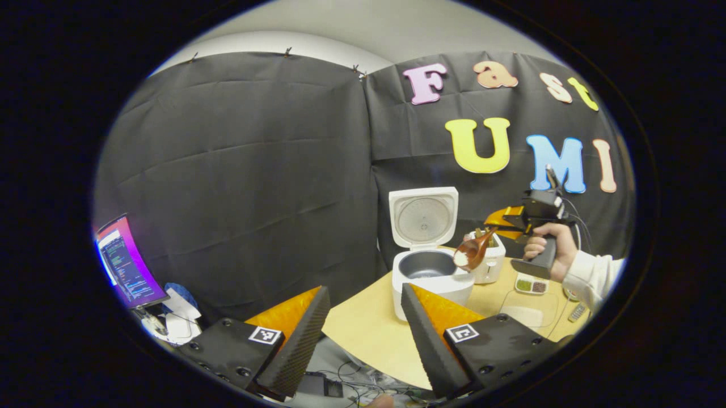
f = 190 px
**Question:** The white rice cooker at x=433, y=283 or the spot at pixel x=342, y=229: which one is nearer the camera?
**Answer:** The white rice cooker at x=433, y=283.

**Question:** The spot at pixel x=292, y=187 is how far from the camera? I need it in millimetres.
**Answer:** Approx. 842 mm.

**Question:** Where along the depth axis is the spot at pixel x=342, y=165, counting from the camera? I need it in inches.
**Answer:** Approx. 41.1 in.

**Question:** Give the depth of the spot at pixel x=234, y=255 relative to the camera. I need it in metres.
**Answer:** Approx. 0.644 m.

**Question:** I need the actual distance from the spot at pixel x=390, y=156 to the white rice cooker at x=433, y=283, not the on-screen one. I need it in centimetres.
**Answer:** Approx. 92.0 cm.

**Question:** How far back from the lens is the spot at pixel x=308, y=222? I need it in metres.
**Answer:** Approx. 0.920 m.

